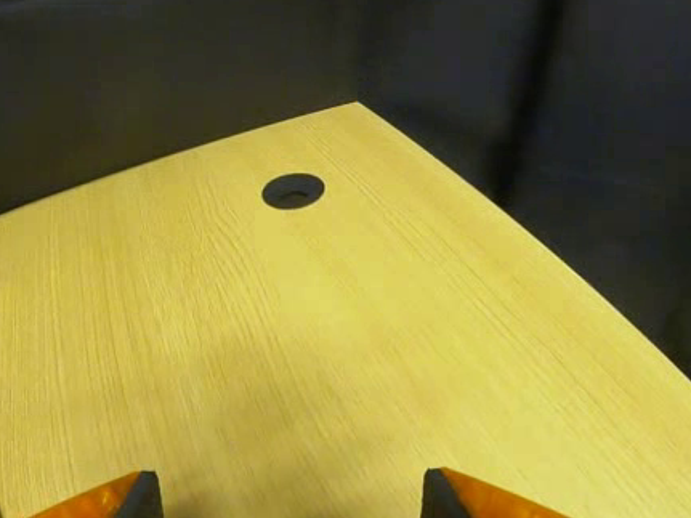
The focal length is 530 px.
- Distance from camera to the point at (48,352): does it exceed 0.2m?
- yes
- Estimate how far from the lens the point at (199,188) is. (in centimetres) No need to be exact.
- Its depth is about 46cm.
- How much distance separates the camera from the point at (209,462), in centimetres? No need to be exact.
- That's 25cm.
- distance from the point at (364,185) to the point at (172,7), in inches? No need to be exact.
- Approximately 10in.
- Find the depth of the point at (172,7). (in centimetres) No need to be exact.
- It's roughly 37cm from the lens.
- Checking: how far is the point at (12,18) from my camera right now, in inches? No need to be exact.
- The camera is 12in from the point at (12,18).
